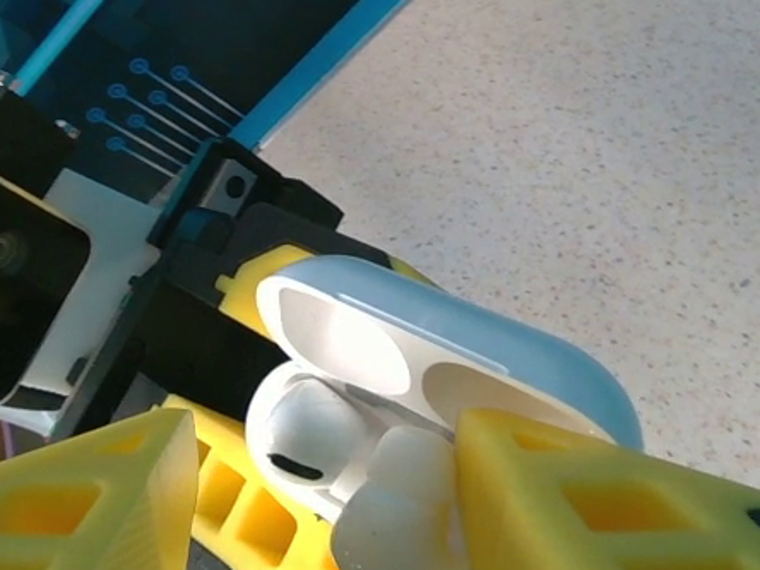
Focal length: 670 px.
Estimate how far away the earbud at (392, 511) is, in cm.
9.2
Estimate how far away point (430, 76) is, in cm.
59.3
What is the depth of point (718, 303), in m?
0.374
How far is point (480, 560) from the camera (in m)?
0.081
